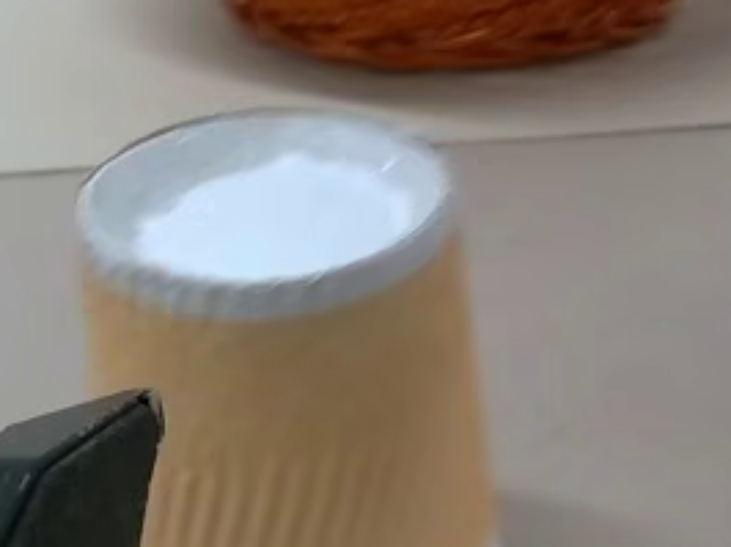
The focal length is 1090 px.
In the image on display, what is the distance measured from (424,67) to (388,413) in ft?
0.861

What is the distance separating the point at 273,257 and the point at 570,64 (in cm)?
27.9

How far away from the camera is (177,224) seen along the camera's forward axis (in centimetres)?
15.9

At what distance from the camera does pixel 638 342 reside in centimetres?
25.5

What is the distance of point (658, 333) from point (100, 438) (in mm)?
194

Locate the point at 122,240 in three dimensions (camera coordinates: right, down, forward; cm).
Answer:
(-3.4, -0.4, 15.6)

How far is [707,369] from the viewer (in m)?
0.245

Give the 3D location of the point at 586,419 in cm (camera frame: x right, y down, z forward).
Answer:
(4.8, 3.2, 23.2)

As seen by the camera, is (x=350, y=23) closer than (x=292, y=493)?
No

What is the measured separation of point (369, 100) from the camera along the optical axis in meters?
0.375

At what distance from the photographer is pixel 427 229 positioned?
0.150 m

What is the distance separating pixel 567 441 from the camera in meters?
0.226

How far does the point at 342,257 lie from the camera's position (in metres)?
0.144

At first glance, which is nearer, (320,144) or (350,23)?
(320,144)

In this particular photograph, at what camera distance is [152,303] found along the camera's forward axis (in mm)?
148

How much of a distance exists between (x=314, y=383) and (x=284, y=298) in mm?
14

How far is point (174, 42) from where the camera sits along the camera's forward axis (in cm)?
43.3

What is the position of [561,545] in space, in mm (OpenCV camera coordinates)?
(37, 52, 201)

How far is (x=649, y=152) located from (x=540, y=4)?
69 mm

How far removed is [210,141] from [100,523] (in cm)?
9.5
